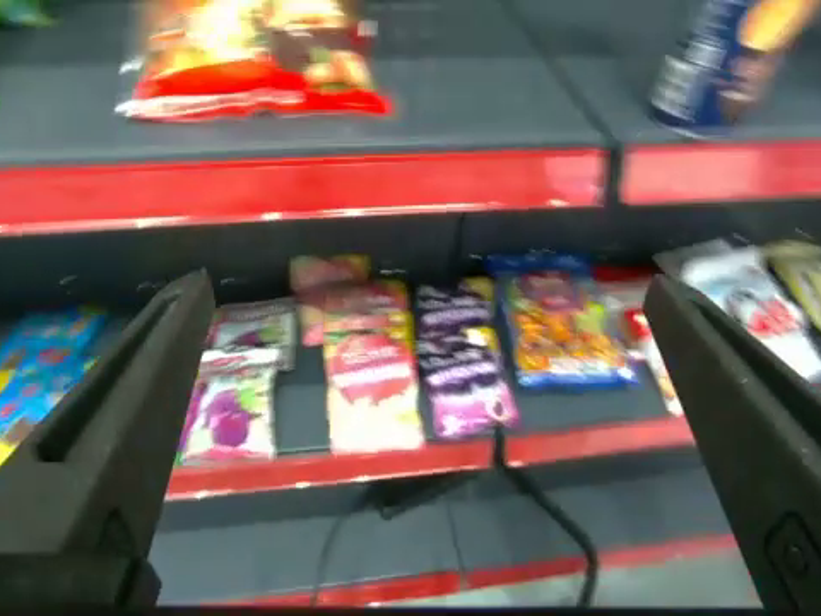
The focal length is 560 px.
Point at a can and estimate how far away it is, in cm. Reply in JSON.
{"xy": [720, 67], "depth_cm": 38.7}
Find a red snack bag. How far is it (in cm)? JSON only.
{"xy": [242, 57], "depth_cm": 38.3}
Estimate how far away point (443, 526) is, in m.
1.019
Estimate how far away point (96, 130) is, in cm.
37.3
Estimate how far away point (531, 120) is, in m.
0.416
